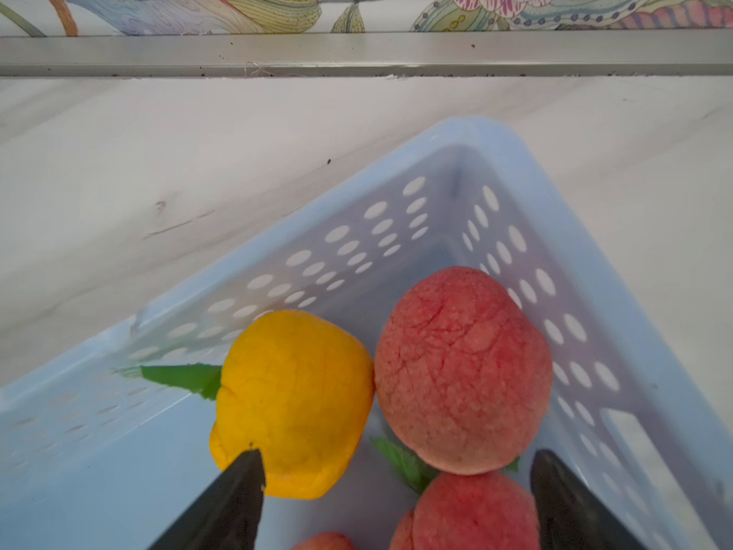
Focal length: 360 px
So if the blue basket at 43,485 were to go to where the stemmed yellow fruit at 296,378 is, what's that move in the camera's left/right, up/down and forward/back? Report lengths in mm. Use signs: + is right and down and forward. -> (135, -63, -56)
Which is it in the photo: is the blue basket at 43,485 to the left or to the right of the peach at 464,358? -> left
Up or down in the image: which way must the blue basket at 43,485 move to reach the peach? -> up
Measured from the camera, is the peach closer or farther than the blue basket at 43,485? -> closer
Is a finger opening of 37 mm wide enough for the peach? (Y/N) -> N
